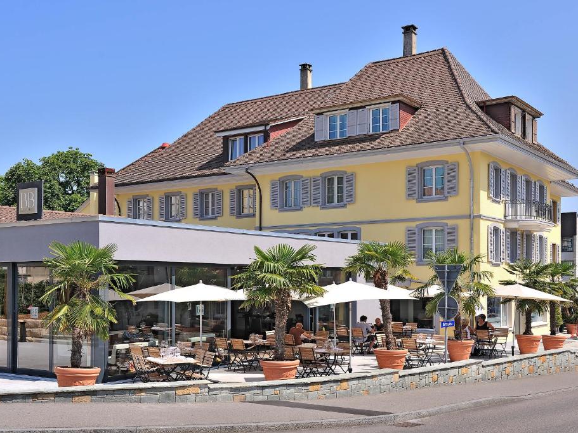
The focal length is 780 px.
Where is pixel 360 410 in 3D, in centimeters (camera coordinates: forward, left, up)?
(1380, -126, -342)

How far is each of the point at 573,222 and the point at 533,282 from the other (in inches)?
1150

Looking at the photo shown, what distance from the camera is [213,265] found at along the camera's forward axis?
70.7 ft

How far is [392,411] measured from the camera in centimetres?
1378

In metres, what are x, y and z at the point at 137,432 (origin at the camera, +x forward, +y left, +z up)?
(11.40, 2.21, -3.15)

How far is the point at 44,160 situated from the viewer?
2448 inches

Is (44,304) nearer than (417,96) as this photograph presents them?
Yes

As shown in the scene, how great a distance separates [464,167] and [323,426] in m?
19.7

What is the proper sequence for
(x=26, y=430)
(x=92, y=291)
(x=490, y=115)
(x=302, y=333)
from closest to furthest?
(x=26, y=430) < (x=92, y=291) < (x=302, y=333) < (x=490, y=115)

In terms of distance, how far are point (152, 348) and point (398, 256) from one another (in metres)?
7.50

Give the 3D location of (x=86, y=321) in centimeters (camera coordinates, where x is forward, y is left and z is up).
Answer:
(1501, 388, -202)

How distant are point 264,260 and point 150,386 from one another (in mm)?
4163

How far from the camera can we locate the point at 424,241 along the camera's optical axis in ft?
104

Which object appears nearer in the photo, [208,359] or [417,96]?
[208,359]

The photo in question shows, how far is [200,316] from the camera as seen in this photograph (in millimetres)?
20343

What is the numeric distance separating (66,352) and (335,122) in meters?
18.9

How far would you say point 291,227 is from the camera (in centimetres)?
3494

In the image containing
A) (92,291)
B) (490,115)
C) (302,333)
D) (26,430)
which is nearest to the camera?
(26,430)

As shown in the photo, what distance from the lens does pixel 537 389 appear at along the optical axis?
1830cm

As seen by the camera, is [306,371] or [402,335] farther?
[402,335]

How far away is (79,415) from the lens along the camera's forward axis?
40.3 feet

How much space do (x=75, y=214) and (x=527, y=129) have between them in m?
20.4

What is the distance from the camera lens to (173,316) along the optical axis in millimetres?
19983
